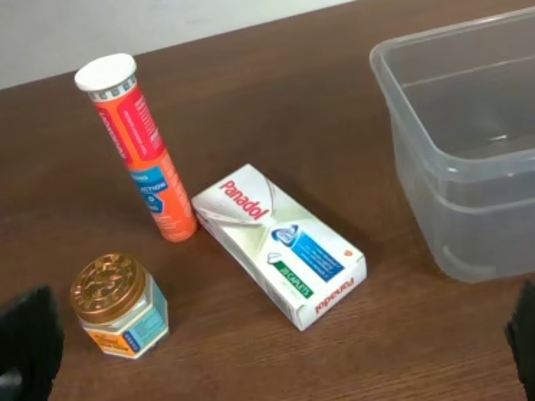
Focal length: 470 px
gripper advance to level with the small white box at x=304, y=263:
13.9 cm
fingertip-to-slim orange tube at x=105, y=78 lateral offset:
10.1 cm to the left
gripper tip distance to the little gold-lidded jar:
17.9 cm
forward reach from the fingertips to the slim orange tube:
17.4 cm
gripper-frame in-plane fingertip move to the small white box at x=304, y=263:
0.8 cm to the right / 10.7 cm down
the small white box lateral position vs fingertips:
0.8 cm to the right
